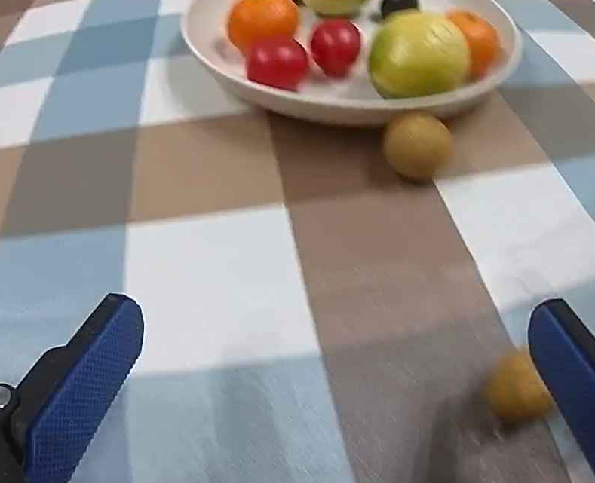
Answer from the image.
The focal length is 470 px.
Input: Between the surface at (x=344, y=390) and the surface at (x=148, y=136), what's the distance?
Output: 0.151m or so.
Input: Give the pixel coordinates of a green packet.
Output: I don't see any green packet in this image.
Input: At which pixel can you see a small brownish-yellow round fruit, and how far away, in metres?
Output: (x=514, y=397), 0.118m
